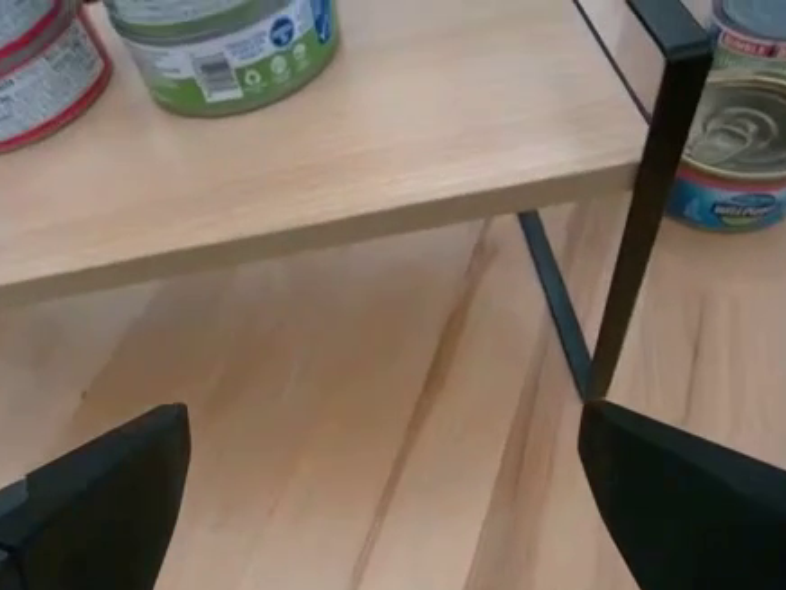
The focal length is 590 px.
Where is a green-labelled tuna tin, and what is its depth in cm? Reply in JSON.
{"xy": [219, 73], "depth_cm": 21.3}
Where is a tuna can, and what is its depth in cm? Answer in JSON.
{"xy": [768, 132], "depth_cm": 30.2}
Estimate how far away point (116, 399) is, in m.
0.346
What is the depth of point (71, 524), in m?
0.068
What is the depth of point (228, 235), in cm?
19.3
